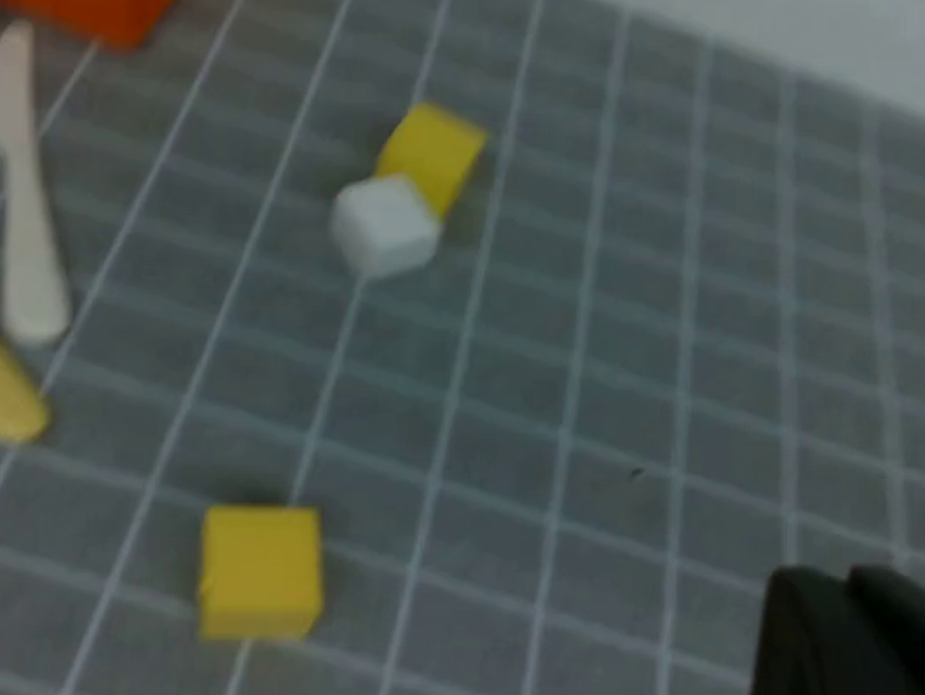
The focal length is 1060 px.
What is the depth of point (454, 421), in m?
0.426
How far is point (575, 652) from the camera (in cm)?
38.7
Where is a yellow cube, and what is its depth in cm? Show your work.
Position in the image: (260, 552)
Endpoints: (260, 507), (260, 636)
Size in pixels = 636 - 507 = 129 px
Physical size ≈ 4.2 cm
Depth = focal length * physical size / size in pixels = 1060 * 4.2 / 129 = 34.5 cm
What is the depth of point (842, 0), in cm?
59.2
